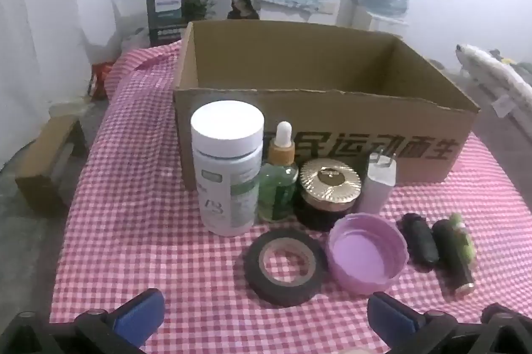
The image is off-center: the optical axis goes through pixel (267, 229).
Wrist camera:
Query: Using the camera axes x forward, y left, z up, what are the x, y, z coordinates of the black tape roll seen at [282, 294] in centimetres?
Result: [22.9, -1.2, -5.5]
